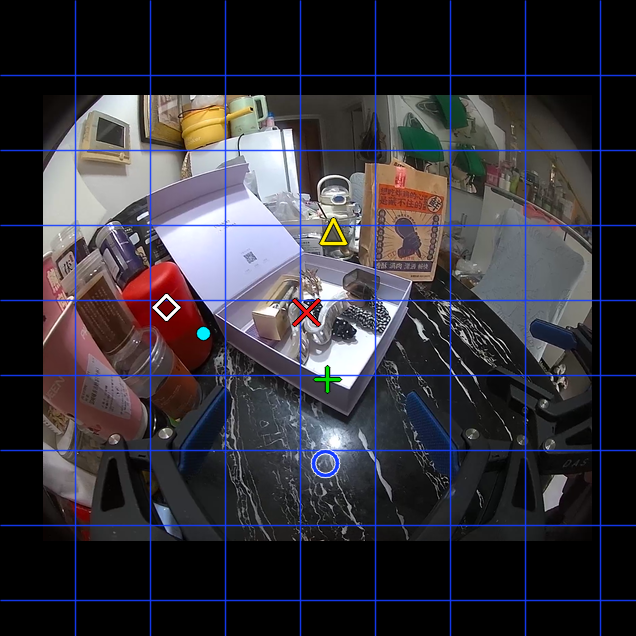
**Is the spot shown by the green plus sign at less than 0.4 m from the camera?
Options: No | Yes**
Yes

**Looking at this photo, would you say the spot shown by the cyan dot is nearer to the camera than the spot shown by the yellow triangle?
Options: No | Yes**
Yes

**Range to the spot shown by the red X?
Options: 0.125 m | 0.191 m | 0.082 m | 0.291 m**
0.291 m

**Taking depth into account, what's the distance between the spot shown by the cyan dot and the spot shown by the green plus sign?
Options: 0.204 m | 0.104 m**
0.204 m

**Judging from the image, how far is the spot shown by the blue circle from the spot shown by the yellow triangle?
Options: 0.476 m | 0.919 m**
0.476 m

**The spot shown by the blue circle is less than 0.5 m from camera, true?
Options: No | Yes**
Yes

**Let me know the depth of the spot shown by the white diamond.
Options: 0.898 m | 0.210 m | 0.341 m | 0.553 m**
0.210 m

